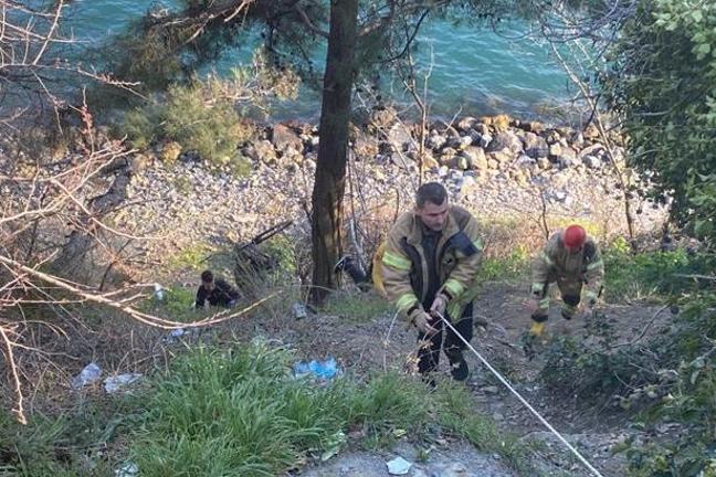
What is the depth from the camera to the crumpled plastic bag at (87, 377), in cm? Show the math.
Opposite edges: (73, 387), (99, 367)
True size across the view ≈ 18.5 cm
Size in the image = √((99 − 73)² + (387 − 367)²) = 33 px
Focal length ≈ 920 px
Depth = focal length × true size / size in the image = 920 × 18.5 / 33 = 515.8 cm
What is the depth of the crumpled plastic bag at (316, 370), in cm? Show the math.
Opposite edges: (294, 372), (338, 368)
True size across the view ≈ 25.7 cm
Size in the image = √((338 − 294)² + (372 − 368)²) = 44 px
Depth = focal length × true size / size in the image = 920 × 25.7 / 44 = 537.4 cm
